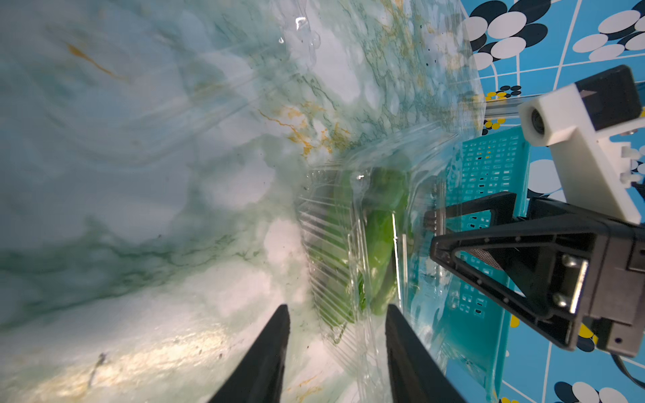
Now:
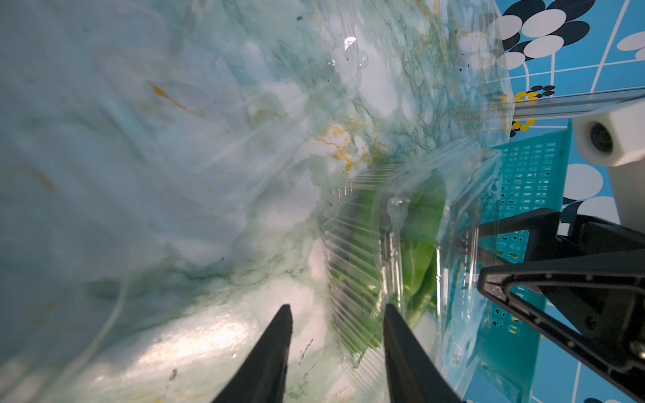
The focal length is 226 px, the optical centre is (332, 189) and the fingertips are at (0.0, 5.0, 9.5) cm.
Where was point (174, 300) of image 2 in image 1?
[101, 278]
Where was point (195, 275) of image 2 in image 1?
[126, 252]
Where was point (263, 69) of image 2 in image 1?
[203, 40]
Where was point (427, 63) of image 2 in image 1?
[391, 55]
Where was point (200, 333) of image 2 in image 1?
[134, 315]
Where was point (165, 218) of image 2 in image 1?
[86, 187]
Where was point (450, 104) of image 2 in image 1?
[418, 98]
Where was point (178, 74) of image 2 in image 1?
[101, 37]
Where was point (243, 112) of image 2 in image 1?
[178, 81]
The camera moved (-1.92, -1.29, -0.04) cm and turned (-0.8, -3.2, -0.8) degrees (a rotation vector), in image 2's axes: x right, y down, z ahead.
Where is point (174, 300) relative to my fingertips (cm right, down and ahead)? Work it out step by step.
Match in image 1: (101, 278)
Lens distortion: small
With the camera's turn undone = (101, 278) rotated by (0.8, 3.2, 0.8) degrees = (125, 267)
Disparity in x = 125 − 174 = -49 px
Pixels from centre = 125 − 332 = -207 px
Depth = (focal length × move right − pixels from centre × move ahead) ÷ disparity = (226 × (-1.92) − (-207) × (-0.04)) ÷ (-49) = (-433.92 − 8.28) ÷ (-49) = -442.2 ÷ (-49) = 9.0 cm
Right of the camera ≈ -6.3 cm
Down from the camera ≈ 4.2 cm
Offset = (right, down, depth) − fingertips = (-6.3, 4.2, 9.0) − (0.0, 5.0, 9.5) = (-6.3, -0.8, -0.5) cm
Would closing now pinch that exact spot? no
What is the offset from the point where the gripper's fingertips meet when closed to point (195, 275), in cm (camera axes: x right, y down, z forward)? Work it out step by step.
Match in image 1: (126, 252)
Lens distortion: small
With the camera's turn undone = (126, 252) rotated by (0.8, 3.2, 0.8) degrees = (148, 243)
Disparity in x = 148 − 195 = -47 px
Pixels from centre = 148 − 332 = -184 px
Depth = (focal length × move right − pixels from centre × move ahead) ÷ disparity = (226 × (-1.92) − (-184) × (-0.04)) ÷ (-47) = (-433.92 − 7.36) ÷ (-47) = -441.28 ÷ (-47) = 9.4 cm
Right of the camera ≈ -5.7 cm
Down from the camera ≈ 3.4 cm
Offset = (right, down, depth) − fingertips = (-5.7, 3.4, 9.4) − (0.0, 5.0, 9.5) = (-5.7, -1.6, -0.1) cm
Would closing now pinch that exact spot? no
